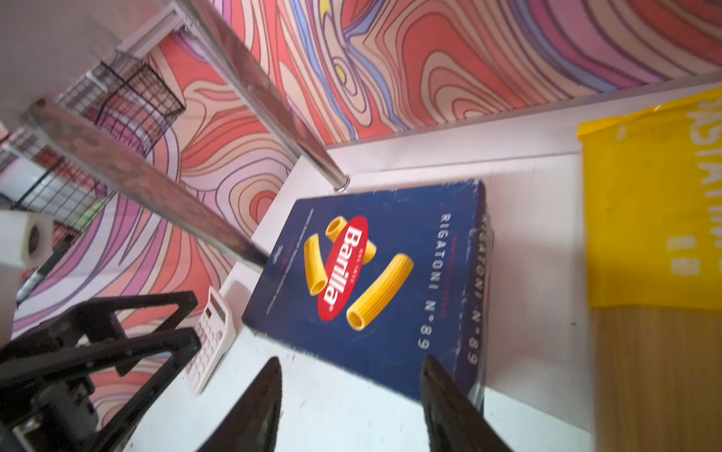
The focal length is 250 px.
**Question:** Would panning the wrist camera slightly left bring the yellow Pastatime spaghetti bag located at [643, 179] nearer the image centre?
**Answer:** no

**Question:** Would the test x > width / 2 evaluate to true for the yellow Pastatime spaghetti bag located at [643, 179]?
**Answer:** yes

